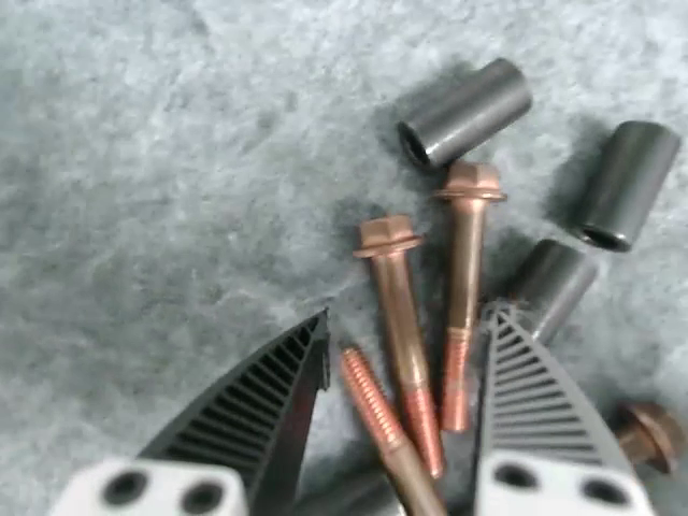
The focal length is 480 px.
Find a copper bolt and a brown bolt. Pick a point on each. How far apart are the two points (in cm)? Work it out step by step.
Copper bolt: pixel (653, 438), depth ~ 12.9 cm
Brown bolt: pixel (400, 457), depth ~ 12.9 cm
Offset in the image plane ~ 6.7 cm
Depth offset = 12.9 - 12.9 = 0.0 cm
Total distance = sqrt(offset in the image plane**2 + depth offset**2) = sqrt(6.7**2 + 0.0**2) = 6.7 cm
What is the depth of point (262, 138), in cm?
13.9
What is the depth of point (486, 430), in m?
0.082
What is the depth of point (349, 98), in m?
0.141
